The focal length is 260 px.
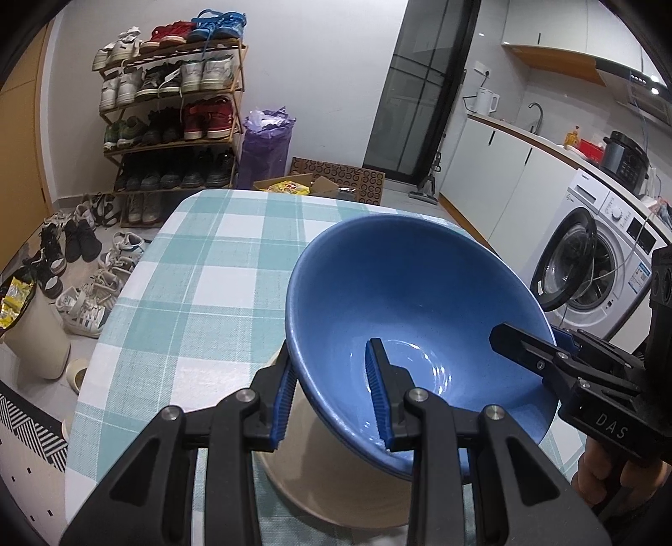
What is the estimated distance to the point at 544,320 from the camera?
0.434ft

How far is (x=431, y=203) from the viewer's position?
6.727ft

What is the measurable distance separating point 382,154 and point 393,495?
2.12 metres

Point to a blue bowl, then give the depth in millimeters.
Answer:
(415, 303), 192 millimeters

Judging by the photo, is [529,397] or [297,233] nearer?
[529,397]

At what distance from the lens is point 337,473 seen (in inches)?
6.30

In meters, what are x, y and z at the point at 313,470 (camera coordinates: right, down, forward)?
(-0.016, 0.147, 0.158)

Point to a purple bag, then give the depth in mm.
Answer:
(267, 143), 831 mm

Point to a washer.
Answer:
(588, 269)

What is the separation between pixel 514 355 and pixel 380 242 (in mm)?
113

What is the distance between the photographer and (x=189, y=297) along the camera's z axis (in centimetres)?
28.0

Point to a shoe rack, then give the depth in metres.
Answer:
[171,114], 0.779 metres

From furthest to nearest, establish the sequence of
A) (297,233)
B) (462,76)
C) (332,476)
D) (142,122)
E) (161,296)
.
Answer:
(462,76)
(142,122)
(297,233)
(161,296)
(332,476)

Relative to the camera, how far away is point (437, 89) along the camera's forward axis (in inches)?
58.84

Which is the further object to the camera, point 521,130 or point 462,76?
point 462,76

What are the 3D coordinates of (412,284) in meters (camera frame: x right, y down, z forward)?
(0.059, 0.004, 0.189)

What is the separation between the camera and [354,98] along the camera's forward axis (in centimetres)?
101.8

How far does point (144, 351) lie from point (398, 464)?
0.866 feet

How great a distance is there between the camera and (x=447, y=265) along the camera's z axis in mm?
185

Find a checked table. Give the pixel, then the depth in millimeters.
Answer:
(202, 294), 289 millimeters

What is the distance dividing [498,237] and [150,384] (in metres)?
1.79

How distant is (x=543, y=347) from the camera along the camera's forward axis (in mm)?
104
